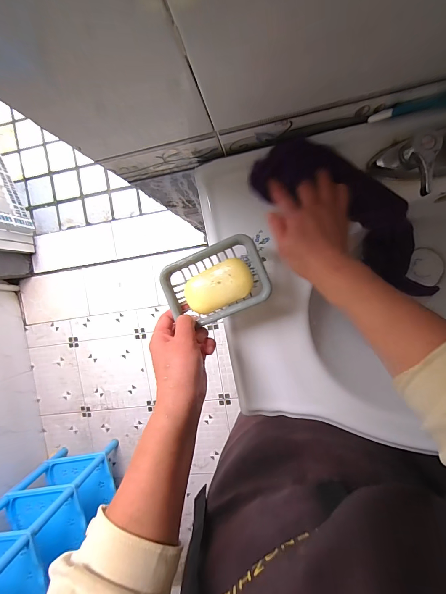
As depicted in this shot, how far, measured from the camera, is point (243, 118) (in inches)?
17.35

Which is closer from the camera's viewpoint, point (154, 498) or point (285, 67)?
point (154, 498)

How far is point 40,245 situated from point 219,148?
44.57 inches

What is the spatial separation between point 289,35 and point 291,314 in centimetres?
35.8

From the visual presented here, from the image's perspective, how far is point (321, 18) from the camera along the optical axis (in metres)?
0.377

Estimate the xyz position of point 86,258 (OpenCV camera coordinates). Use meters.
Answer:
(-0.549, -0.155, 1.246)

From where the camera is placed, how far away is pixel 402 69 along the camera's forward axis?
36.2 cm

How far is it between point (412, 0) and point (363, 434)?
49.4 centimetres

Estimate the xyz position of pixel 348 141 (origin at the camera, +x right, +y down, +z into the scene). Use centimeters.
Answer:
(15.0, -18.7, 37.1)

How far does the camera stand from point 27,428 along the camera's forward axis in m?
1.274

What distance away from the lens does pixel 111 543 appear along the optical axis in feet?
0.835

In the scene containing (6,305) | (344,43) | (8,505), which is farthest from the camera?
(6,305)

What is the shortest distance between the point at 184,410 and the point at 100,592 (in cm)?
14.0

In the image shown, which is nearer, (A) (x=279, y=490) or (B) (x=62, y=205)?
(A) (x=279, y=490)

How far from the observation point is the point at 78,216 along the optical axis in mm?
1247

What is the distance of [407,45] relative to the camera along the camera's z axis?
351 millimetres

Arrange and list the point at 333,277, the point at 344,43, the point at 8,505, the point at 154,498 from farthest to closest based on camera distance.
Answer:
the point at 8,505, the point at 344,43, the point at 333,277, the point at 154,498

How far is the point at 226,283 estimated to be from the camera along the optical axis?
13.44 inches

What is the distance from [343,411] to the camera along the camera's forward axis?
1.286 feet

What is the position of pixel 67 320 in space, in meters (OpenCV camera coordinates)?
(-0.649, 0.098, 1.290)

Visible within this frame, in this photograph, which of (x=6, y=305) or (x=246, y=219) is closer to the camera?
(x=246, y=219)

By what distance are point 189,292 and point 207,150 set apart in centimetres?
17.8

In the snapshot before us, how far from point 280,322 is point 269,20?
38.5 cm
